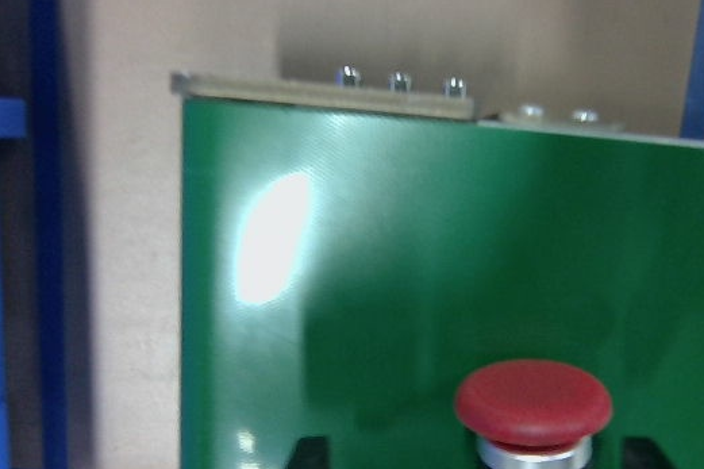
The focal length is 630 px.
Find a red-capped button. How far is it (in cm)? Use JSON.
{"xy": [519, 403], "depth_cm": 16.2}
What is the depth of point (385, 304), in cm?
17.6
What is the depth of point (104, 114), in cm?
23.3
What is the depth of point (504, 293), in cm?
17.6
